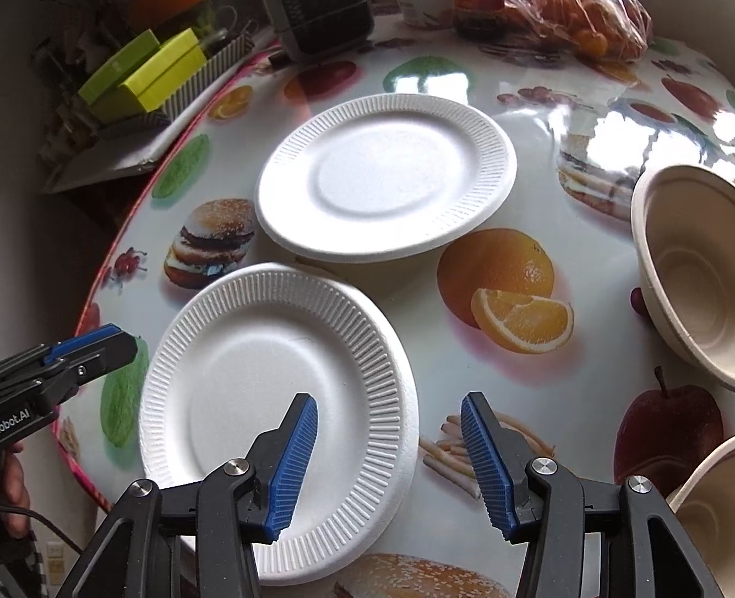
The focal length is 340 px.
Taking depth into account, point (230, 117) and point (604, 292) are 396 millimetres apart.
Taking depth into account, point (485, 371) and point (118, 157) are 626 millimetres apart.
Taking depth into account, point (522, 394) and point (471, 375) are 28 millimetres apart.
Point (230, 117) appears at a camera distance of 330 millimetres.
